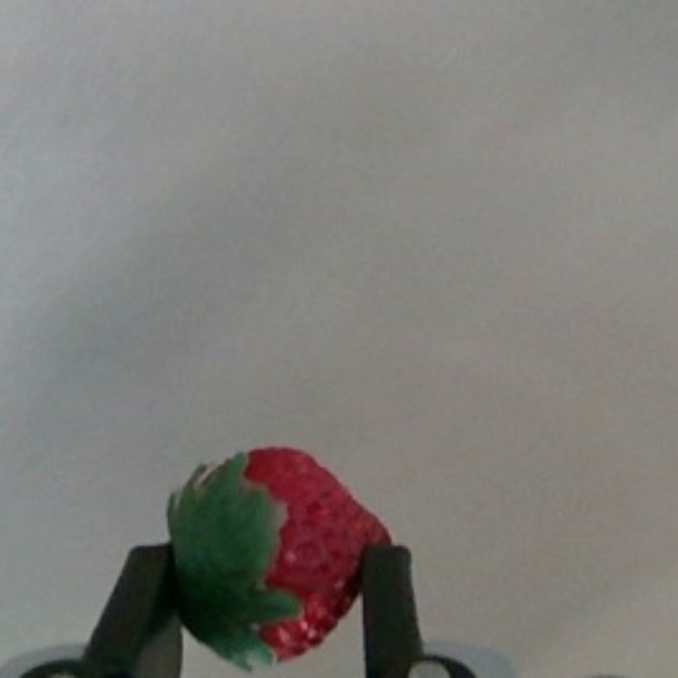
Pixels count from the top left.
How wide should I open the fingers to get around the small red strawberry seen at x=278, y=549? Round it.
3cm

